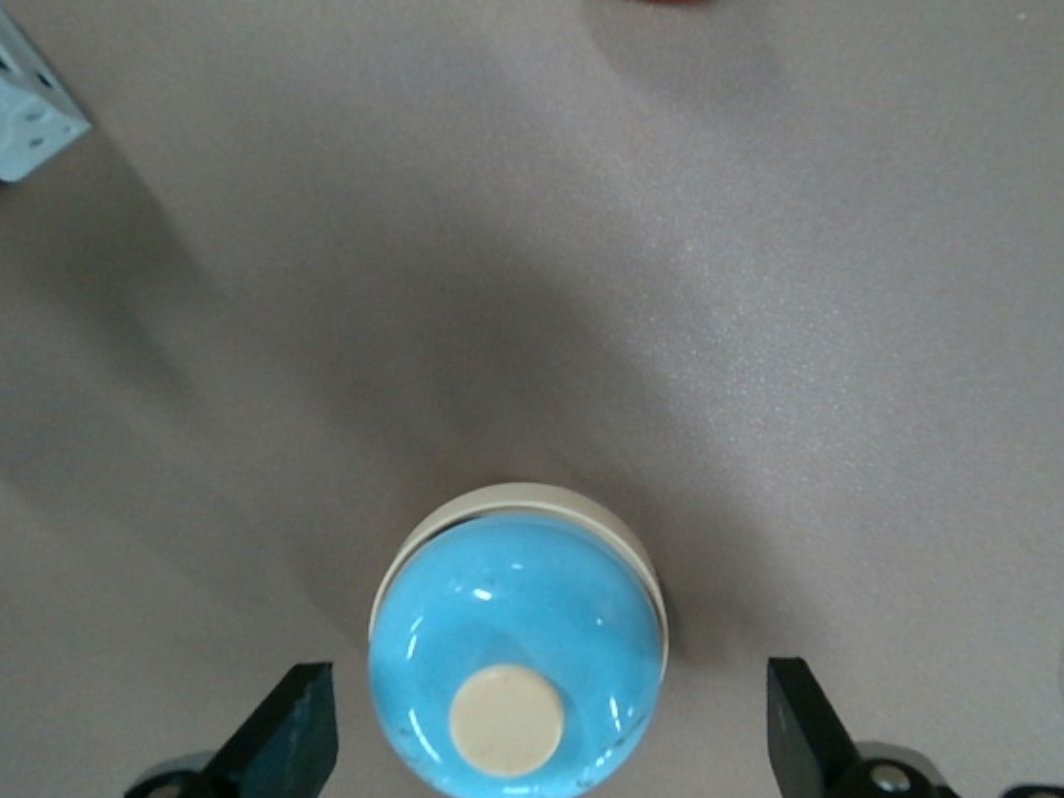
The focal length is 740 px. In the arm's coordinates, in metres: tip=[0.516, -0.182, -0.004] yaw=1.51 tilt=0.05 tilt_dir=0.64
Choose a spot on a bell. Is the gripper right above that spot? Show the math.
Bell: at (517, 646)
Where the gripper would land: (550, 673)
Gap right in the image ~ -0.004 m
Gap up in the image ~ 0.024 m
Image right, in the arm's axes = (cos(yaw), sin(yaw)) = (cos(1.51), sin(1.51)) = (0.061, 0.998)
Image up, in the arm's axes = (-sin(yaw), cos(yaw)) = (-0.998, 0.061)
Move = gap right * image right + gap up * image up = -0.004 * (0.061, 0.998) + 0.024 * (-0.998, 0.061) = (-0.024, -0.003) m
Target = tip + move = (0.516, -0.182) + (-0.024, -0.003) = (0.492, -0.185) m
Length of the move = sqrt((-0.024)**2 + (-0.003)**2) = 0.024 m
Lined up (within 0.02 m)? 0.024 >= 0.02, so no
